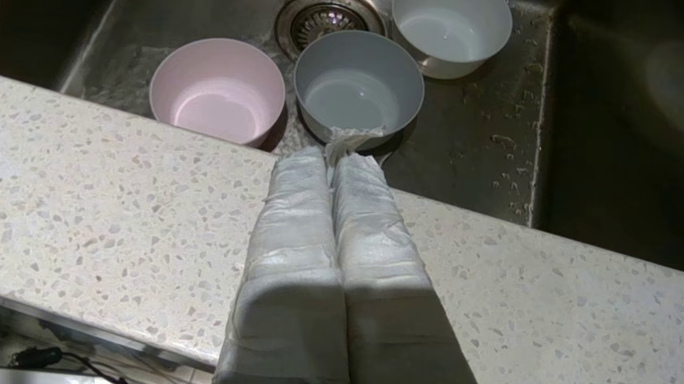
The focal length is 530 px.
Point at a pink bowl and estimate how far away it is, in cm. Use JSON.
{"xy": [216, 84], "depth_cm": 51.8}
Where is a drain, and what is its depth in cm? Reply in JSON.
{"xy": [322, 12], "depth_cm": 57.0}
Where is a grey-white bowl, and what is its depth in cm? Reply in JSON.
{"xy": [357, 76], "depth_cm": 52.1}
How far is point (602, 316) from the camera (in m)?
0.224
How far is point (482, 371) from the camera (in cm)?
21.4
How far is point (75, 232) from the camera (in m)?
0.235
